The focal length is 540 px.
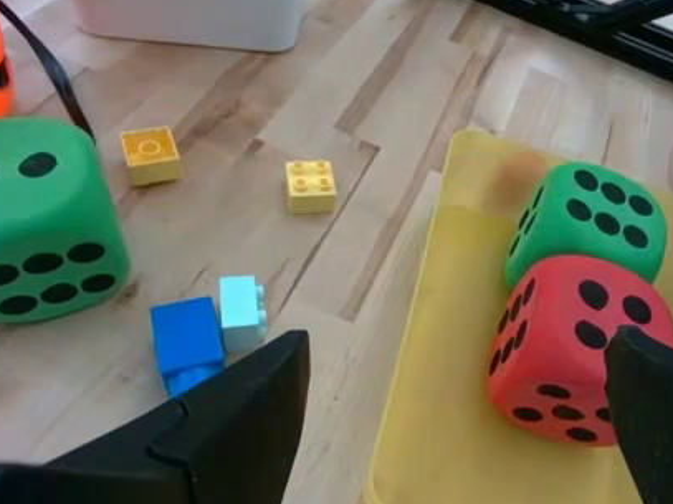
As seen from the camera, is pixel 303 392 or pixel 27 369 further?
pixel 27 369

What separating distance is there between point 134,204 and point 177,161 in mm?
40

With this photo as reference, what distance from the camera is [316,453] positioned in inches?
11.49

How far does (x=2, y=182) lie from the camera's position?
0.27m

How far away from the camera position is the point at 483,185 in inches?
15.59

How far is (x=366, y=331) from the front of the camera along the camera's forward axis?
1.107 feet

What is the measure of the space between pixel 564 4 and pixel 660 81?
13.7 cm

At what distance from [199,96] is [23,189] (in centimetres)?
19.8

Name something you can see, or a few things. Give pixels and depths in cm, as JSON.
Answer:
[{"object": "yellow tray", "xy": [425, 400], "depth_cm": 31.4}]

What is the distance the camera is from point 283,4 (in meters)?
0.44

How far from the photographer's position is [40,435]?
0.28 meters

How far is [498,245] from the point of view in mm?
389

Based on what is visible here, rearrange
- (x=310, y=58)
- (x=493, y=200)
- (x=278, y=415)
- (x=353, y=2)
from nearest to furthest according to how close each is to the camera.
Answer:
1. (x=278, y=415)
2. (x=493, y=200)
3. (x=310, y=58)
4. (x=353, y=2)

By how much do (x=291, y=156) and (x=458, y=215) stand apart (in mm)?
135

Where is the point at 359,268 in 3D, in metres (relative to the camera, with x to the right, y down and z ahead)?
(0.017, 0.011, 0.364)

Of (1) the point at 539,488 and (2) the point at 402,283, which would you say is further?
(2) the point at 402,283

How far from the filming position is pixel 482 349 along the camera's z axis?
0.34 m

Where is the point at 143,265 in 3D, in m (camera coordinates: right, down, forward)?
(-0.118, 0.008, 0.348)
